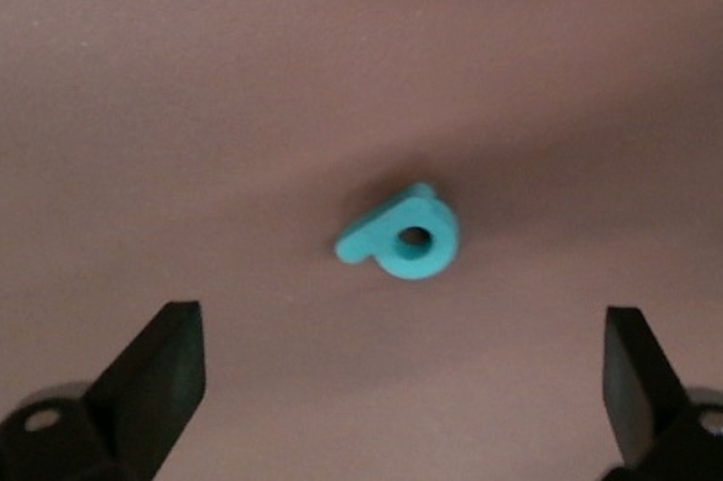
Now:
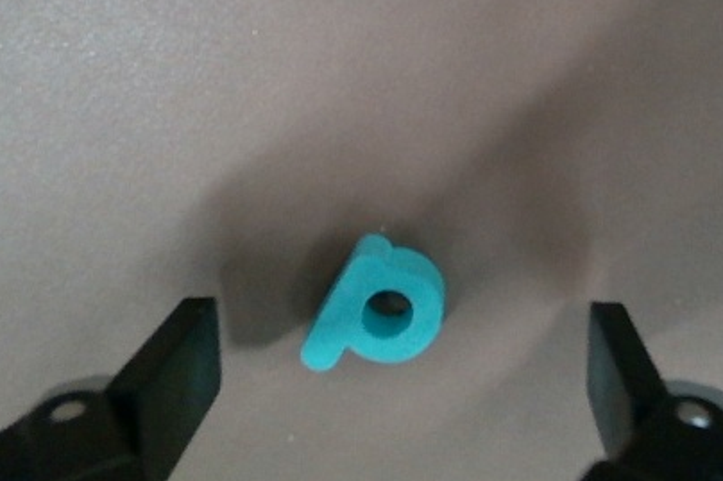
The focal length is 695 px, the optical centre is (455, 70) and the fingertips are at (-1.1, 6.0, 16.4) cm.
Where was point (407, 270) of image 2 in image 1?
[435, 216]
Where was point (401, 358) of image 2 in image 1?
[416, 276]
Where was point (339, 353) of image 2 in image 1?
[367, 265]
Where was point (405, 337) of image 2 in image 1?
[422, 261]
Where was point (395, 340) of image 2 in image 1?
[414, 262]
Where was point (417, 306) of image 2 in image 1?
[436, 242]
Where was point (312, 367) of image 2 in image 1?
[344, 271]
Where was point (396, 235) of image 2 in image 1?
[433, 187]
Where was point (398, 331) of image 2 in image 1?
[417, 256]
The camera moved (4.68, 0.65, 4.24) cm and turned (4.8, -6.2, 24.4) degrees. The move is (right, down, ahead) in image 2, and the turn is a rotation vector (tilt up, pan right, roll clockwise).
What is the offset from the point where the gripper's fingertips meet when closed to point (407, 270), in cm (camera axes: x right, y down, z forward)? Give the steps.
Match in image 1: (435, 216)
Lens distortion: small
Corrected for the turn = (435, 216) rotated by (-4.8, 6.2, -24.4) degrees = (585, 257)
Parallax in x = 585 - 407 = 178 px
Pixels from centre = 585 - 455 = 130 px
Depth = (focal length * move right - pixels from centre * move ahead) / parallax = (695 * 4.68 - 130 * 4.24) / 178 = (3252.6 - 551.2) / 178 = 2701.4 / 178 = 15.2 cm
Right of the camera = (x - centre x) * depth / focal length = (407 - 455) * 15.2 / 695 = -1.0 cm
Down from the camera = (y - centre y) * depth / focal length = (270 - 70) * 15.2 / 695 = 4.4 cm
Offset = (right, down, depth) - fingertips = (-1.0, 4.4, 15.2) - (-1.1, 6.0, 16.4) = (0.1, -1.6, -1.2) cm
Between the fingers? maybe
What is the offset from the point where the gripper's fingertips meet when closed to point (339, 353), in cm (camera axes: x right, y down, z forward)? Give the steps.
Match in image 1: (367, 265)
Lens distortion: small
Corrected for the turn = (367, 265) rotated by (-4.8, 6.2, -24.4) degrees = (542, 331)
Parallax in x = 542 - 339 = 203 px
Pixels from centre = 542 - 455 = 87 px
Depth = (focal length * move right - pixels from centre * move ahead) / parallax = (695 * 4.68 - 87 * 4.24) / 203 = (3252.6 - 368.88) / 203 = 2883.72 / 203 = 14.2 cm
Right of the camera = (x - centre x) * depth / focal length = (339 - 455) * 14.2 / 695 = -2.4 cm
Down from the camera = (y - centre y) * depth / focal length = (353 - 70) * 14.2 / 695 = 5.8 cm
Offset = (right, down, depth) - fingertips = (-2.4, 5.8, 14.2) - (-1.1, 6.0, 16.4) = (-1.3, -0.2, -2.2) cm
Between the fingers? yes
